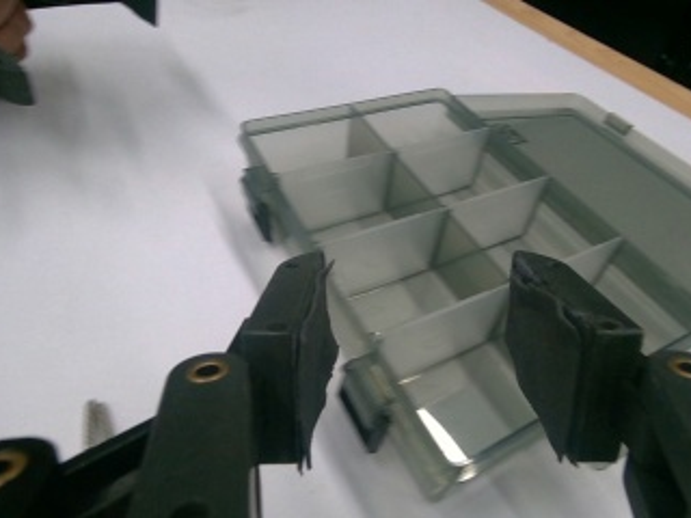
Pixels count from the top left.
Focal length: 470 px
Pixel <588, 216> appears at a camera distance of 8.4 in.
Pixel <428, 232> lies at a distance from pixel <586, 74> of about 12.0 in.
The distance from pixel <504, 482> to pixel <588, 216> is 4.9 in.
